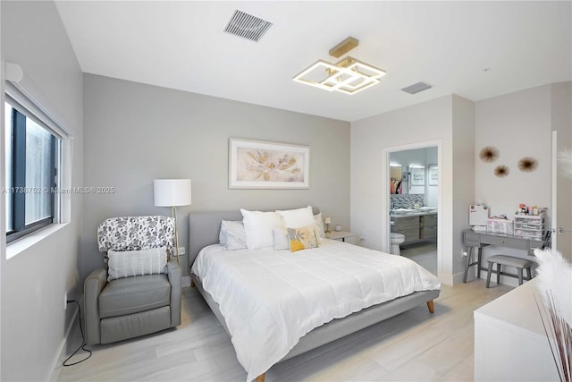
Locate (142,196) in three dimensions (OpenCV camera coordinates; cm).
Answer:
(-180, 7, 327)

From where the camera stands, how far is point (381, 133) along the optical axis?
457 cm

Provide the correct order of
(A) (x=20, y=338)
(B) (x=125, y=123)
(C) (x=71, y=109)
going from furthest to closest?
(B) (x=125, y=123) → (C) (x=71, y=109) → (A) (x=20, y=338)

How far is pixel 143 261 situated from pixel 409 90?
12.5 ft

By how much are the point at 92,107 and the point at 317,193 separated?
3.44 meters

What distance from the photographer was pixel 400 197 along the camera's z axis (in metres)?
6.69

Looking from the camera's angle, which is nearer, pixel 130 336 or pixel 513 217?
pixel 130 336

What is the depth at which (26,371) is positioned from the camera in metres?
1.38

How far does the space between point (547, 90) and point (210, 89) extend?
14.1 feet

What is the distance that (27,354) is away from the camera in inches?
54.6

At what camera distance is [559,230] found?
2.26 m

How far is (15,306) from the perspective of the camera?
4.07 feet

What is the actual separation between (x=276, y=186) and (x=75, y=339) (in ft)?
9.67

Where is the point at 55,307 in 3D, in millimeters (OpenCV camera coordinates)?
(-1693, 855, 1918)

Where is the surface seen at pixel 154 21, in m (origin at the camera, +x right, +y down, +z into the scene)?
(-1.06, -1.35, 2.09)

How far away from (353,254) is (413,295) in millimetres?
709

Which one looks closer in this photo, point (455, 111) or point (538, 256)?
point (538, 256)

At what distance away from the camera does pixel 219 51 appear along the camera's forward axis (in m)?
2.51

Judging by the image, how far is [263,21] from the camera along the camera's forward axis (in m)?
2.08

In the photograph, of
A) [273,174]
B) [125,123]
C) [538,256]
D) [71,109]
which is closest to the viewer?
[538,256]

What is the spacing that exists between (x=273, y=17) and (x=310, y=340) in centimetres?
246

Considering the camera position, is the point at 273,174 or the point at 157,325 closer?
the point at 157,325

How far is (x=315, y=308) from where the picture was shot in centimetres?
195
